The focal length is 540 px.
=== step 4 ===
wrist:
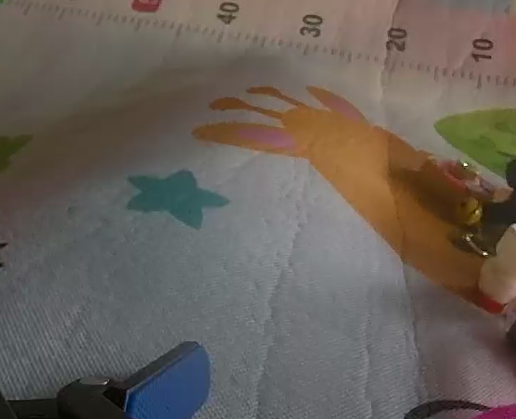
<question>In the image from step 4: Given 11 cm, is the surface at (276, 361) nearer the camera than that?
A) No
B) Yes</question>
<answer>A</answer>
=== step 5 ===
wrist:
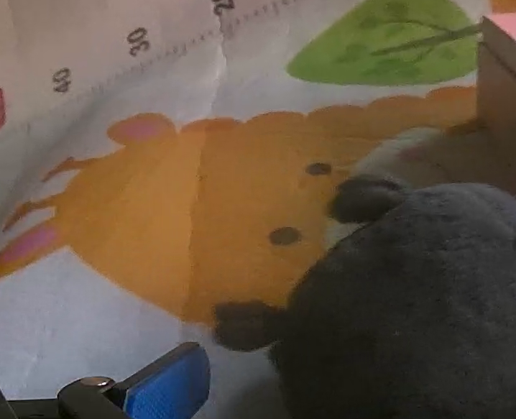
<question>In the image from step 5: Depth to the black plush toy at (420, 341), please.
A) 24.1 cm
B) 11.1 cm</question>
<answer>B</answer>
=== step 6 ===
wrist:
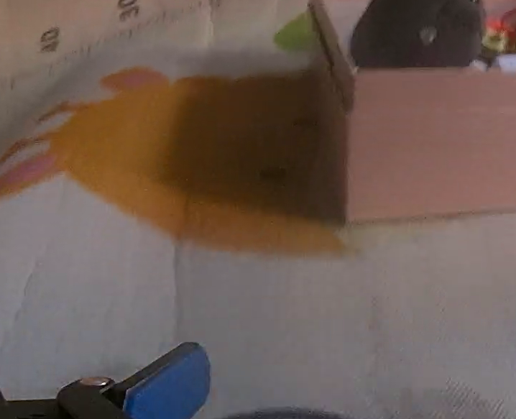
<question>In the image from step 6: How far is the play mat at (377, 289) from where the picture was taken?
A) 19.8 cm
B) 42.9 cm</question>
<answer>A</answer>
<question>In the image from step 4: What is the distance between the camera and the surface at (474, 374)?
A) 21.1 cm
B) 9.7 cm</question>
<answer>A</answer>
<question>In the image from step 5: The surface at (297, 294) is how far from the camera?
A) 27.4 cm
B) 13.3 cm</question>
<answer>B</answer>
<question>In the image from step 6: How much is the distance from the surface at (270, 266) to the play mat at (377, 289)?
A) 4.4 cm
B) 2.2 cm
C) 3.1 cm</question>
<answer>A</answer>
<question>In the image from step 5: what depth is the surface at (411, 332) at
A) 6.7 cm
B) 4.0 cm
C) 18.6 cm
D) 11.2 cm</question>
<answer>D</answer>
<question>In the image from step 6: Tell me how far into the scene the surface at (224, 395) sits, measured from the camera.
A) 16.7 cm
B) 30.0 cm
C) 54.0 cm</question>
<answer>A</answer>
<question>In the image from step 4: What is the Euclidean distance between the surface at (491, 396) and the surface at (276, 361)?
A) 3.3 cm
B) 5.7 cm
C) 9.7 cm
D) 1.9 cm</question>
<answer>C</answer>
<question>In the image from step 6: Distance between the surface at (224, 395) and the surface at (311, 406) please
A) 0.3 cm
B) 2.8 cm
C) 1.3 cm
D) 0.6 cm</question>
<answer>B</answer>
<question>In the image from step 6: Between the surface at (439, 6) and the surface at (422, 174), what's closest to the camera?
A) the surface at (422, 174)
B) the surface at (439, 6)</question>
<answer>A</answer>
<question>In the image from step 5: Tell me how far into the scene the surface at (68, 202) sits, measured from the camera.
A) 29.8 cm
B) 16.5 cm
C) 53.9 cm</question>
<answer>A</answer>
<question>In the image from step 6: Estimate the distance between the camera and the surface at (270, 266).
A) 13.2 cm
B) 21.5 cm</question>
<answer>B</answer>
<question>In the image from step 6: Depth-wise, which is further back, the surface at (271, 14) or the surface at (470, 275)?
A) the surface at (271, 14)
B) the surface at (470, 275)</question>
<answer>A</answer>
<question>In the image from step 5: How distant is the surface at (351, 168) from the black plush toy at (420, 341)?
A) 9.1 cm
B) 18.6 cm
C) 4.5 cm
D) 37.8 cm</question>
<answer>B</answer>
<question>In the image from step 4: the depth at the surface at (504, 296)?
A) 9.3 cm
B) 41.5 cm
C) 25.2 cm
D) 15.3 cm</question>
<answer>C</answer>
